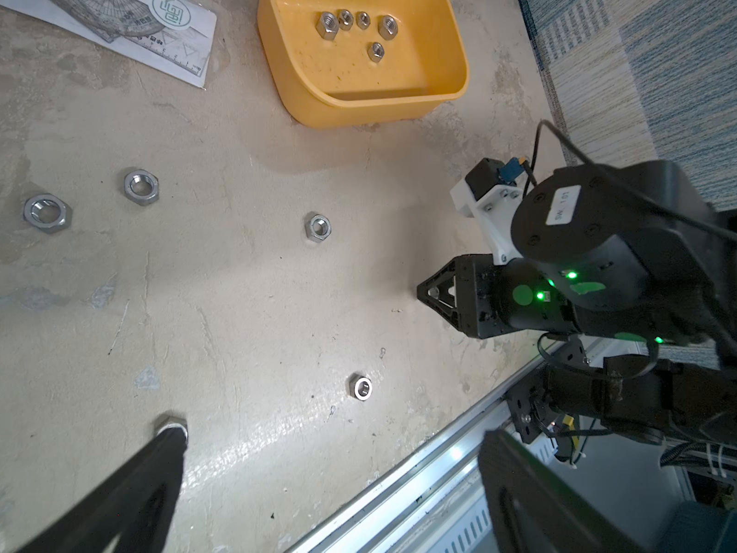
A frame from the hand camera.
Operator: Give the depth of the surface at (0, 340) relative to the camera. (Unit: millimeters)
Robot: I'd estimate 184mm.
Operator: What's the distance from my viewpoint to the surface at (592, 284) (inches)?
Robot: The surface at (592, 284) sits about 6.9in away.
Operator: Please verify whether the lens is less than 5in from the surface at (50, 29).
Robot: No.
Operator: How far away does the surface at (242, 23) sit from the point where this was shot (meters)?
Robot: The surface at (242, 23) sits about 0.299m away.
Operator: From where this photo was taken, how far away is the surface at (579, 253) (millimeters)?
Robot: Roughly 168mm from the viewpoint.
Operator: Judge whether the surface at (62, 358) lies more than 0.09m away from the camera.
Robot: Yes.
